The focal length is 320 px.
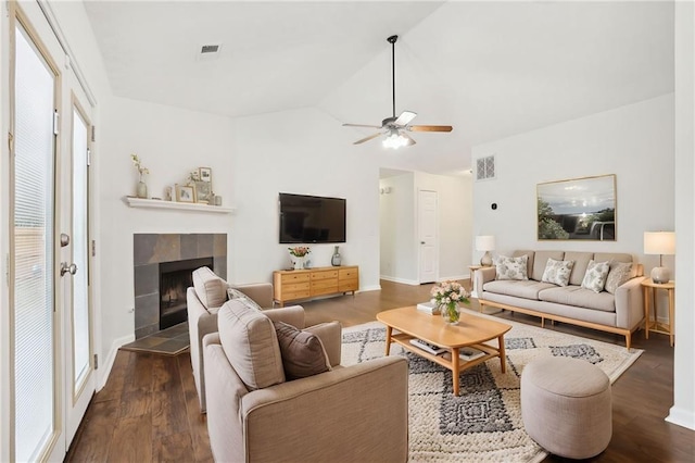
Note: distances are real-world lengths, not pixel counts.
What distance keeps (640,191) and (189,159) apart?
5876 millimetres

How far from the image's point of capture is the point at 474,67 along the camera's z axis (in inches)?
158

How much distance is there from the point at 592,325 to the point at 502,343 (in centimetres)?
171

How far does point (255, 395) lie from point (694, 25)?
3.23 m

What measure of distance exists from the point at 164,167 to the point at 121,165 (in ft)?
1.60

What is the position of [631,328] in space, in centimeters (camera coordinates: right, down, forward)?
(291, 100, 328)

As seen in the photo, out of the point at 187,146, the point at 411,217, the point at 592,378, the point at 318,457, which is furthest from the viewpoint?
the point at 411,217

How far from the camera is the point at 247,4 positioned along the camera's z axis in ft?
7.97

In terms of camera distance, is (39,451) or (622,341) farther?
(622,341)

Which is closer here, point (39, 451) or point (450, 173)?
point (39, 451)

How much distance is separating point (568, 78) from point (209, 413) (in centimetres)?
489

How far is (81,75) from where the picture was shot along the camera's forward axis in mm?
2082

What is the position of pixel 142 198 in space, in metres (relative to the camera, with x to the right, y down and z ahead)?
(-2.40, -0.39, 3.74)

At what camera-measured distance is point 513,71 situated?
3.90 meters

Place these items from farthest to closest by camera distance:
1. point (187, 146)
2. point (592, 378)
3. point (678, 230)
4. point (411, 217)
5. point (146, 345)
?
point (411, 217), point (187, 146), point (146, 345), point (678, 230), point (592, 378)

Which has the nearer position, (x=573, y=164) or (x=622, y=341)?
(x=622, y=341)

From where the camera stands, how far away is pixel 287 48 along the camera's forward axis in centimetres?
324

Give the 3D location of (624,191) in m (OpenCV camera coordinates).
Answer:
(3.64, -0.52, 4.20)

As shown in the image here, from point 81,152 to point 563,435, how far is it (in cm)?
353

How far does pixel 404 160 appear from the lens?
6.80m

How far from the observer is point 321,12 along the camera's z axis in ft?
9.23

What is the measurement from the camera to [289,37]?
10.0 ft

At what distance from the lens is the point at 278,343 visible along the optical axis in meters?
1.38
